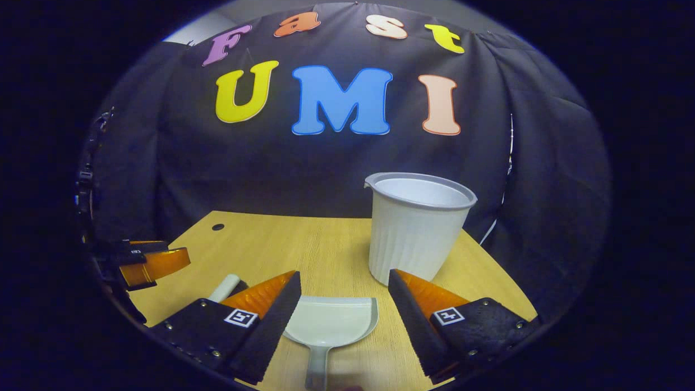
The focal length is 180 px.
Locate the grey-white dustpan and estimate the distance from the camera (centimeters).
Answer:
(332, 324), 24.9 centimeters

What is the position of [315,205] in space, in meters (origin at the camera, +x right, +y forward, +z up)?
(-0.123, 0.680, -0.041)

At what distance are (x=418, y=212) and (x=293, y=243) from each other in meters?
0.376

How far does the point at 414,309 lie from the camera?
3.28 inches

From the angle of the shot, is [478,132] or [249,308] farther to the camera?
[478,132]

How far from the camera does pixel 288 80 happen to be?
1.585 feet

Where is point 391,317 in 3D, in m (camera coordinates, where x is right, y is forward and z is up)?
(0.089, 0.271, -0.275)

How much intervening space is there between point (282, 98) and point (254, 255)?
0.583m

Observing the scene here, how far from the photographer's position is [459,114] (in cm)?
54.4

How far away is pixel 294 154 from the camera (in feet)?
1.973

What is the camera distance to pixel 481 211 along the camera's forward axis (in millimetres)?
711

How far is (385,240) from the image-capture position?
0.321 m

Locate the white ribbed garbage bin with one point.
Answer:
[417, 230]

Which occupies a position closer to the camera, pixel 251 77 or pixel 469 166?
pixel 251 77

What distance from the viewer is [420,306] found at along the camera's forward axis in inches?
3.35

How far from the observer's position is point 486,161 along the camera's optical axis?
0.623 metres

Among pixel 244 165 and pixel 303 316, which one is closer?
pixel 303 316

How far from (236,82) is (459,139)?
917 millimetres

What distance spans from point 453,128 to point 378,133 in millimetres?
311
